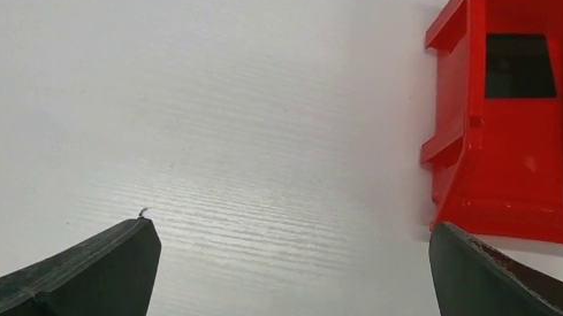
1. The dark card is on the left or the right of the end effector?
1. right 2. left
1
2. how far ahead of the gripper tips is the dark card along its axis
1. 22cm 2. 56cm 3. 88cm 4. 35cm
1
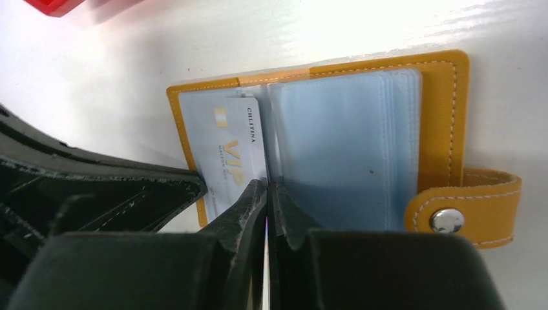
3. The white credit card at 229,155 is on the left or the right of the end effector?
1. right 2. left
2
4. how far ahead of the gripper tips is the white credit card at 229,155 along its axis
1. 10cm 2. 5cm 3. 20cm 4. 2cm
4
